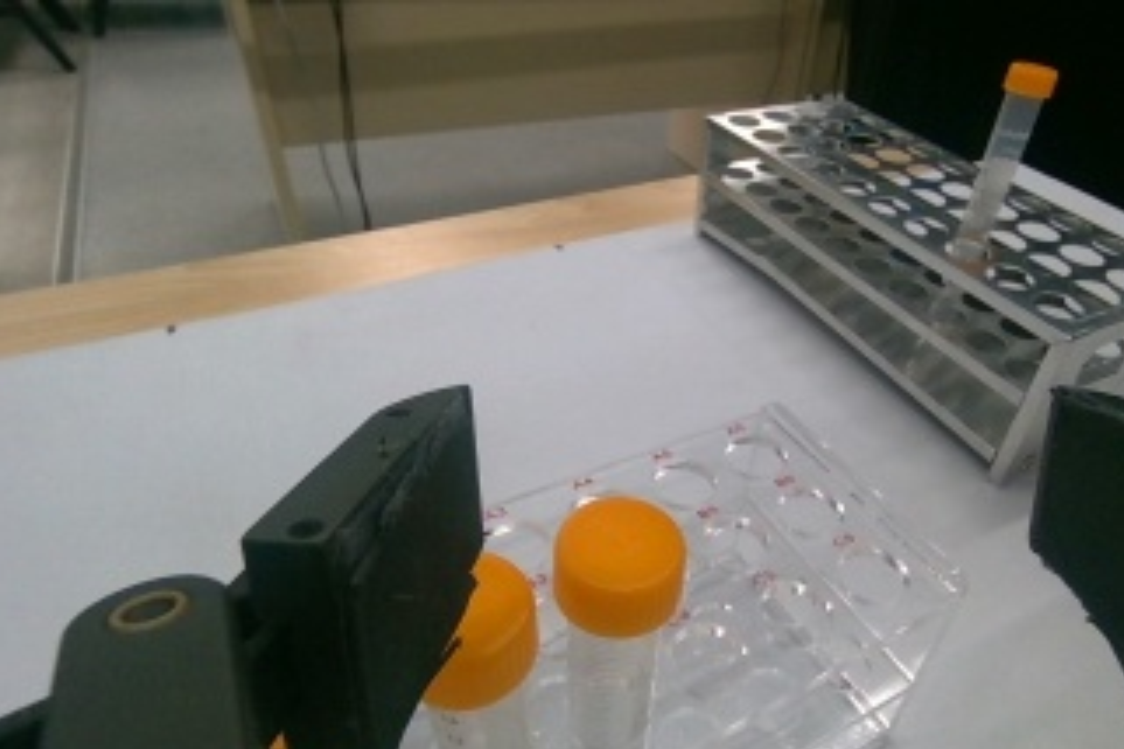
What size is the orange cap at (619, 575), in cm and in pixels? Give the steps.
True size ≈ 2.1 cm
Opposite edges: (619, 498), (619, 635)
Apparent size = 635 - 498 = 137 px
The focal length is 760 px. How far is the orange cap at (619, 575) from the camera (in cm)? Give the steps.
Distance = focal length * true size / apparent size = 760 * 2.1 / 137 = 11.6 cm
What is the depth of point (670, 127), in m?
2.494
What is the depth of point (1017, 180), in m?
0.572
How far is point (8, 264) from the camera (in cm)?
164.8
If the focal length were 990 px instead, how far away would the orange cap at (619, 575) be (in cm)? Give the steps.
Distance = focal length * true size / apparent size = 990 * 2.1 / 137 = 15.2 cm
